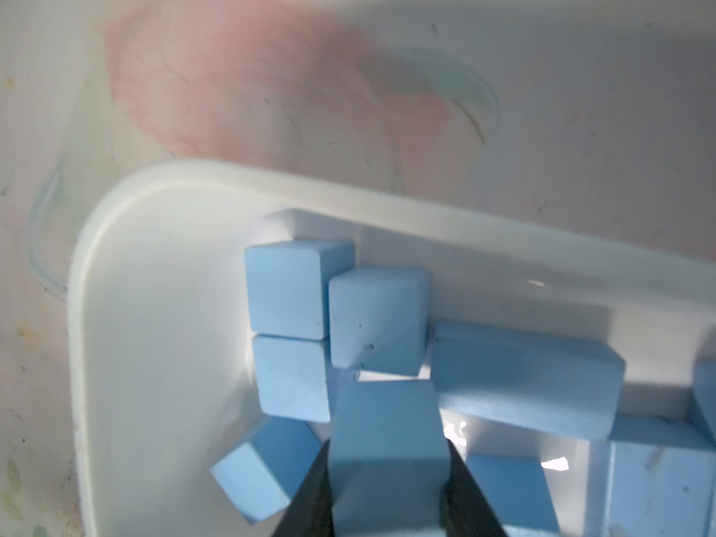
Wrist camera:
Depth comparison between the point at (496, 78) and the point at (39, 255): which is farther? The point at (39, 255).
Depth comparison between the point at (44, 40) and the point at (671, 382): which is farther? The point at (44, 40).
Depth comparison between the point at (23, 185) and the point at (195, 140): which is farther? The point at (23, 185).
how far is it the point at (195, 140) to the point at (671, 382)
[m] 0.213 metres.
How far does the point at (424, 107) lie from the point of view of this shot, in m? 0.112 metres.
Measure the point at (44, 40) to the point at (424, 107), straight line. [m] 0.197 metres.
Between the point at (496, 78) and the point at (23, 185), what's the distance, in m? 0.257 metres.
